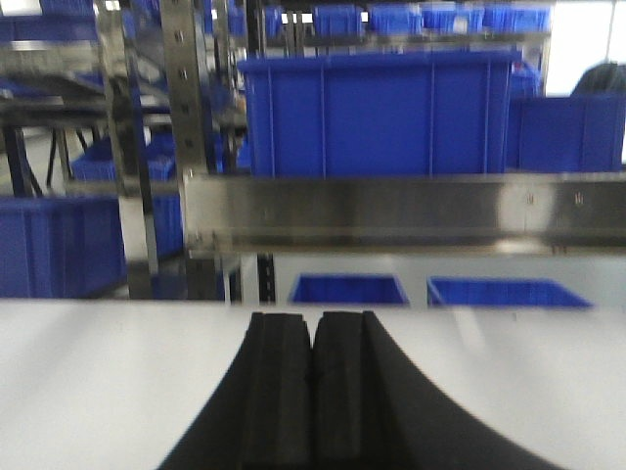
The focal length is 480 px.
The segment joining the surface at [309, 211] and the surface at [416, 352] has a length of 21.3 cm.
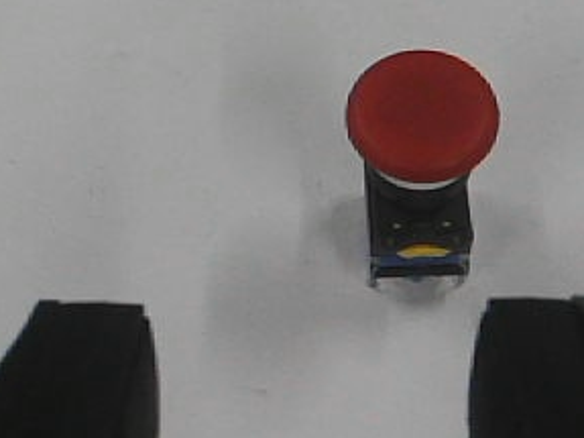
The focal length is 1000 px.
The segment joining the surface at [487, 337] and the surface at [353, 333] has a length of 19.8 cm.
